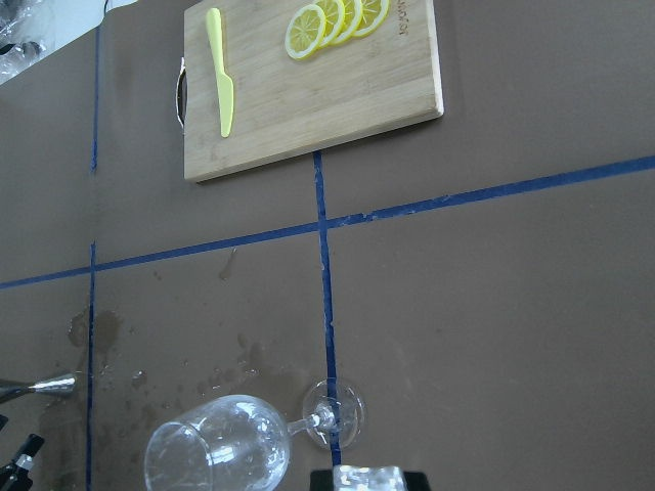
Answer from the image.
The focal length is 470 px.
For the spot at (436, 234) and the spot at (132, 387), which is farther from the camera?
spot at (132, 387)
For the spot at (263, 144) and the spot at (503, 354), which is farther from the camera?
spot at (263, 144)
Distance of the spot at (535, 94) relative to the spot at (263, 144), in inches? Just the number.
11
